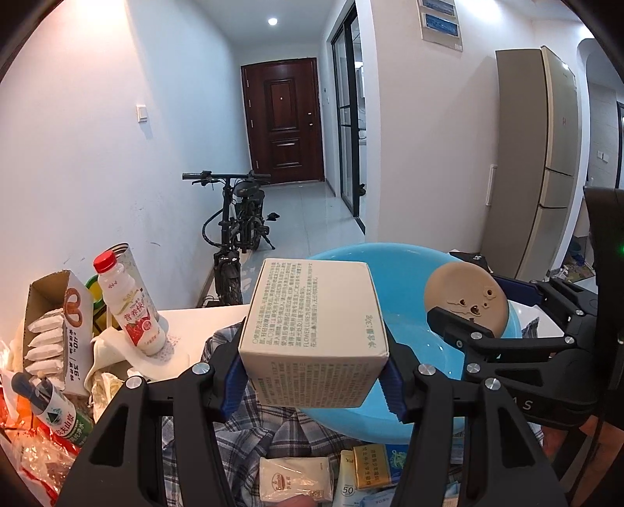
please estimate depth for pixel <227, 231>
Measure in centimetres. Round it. 124 centimetres
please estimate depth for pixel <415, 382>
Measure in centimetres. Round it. 7 centimetres
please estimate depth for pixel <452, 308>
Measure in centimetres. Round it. 15 centimetres
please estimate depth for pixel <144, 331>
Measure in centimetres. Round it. 31 centimetres
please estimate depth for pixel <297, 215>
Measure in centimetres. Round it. 270 centimetres
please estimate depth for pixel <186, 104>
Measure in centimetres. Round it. 126 centimetres
